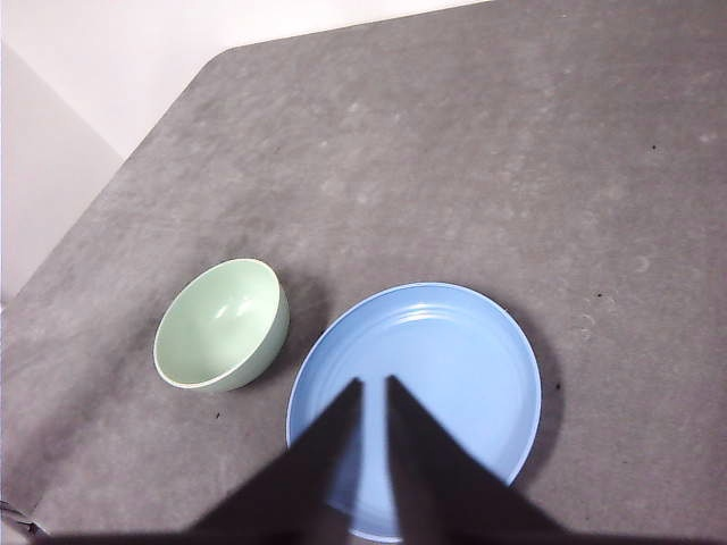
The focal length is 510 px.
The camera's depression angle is 46 deg.
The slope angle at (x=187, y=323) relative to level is 74 deg.
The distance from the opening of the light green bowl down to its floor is 5.2 cm.
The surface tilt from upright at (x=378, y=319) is 47 deg.
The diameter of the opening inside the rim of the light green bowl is 13.2 cm.
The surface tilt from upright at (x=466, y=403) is 87 deg.
